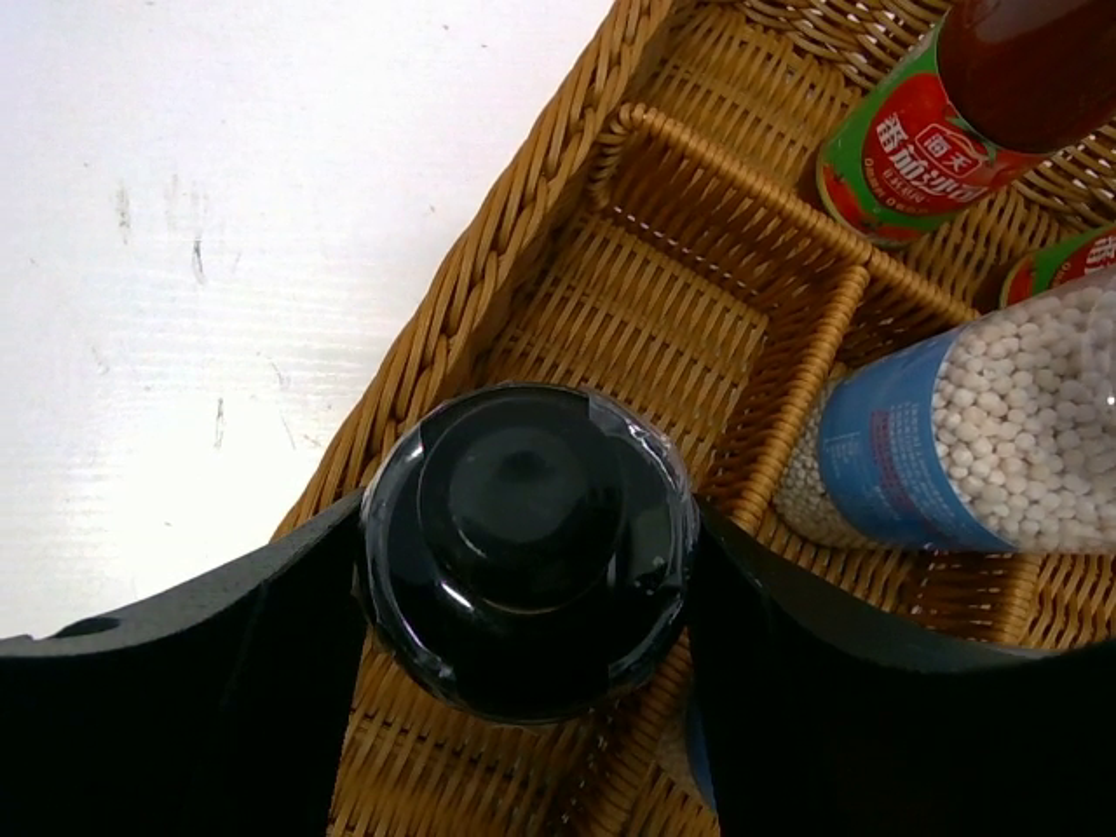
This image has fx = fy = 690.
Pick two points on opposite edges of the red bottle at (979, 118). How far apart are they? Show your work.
Real size ≈ 4.8 cm
Opposite edges: (928, 35), (1016, 178)
Size in pixels = √((1016 - 928)² + (178 - 35)²) = 168 px
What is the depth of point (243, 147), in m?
0.228
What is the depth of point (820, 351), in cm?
19.5
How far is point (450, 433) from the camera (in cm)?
11.5
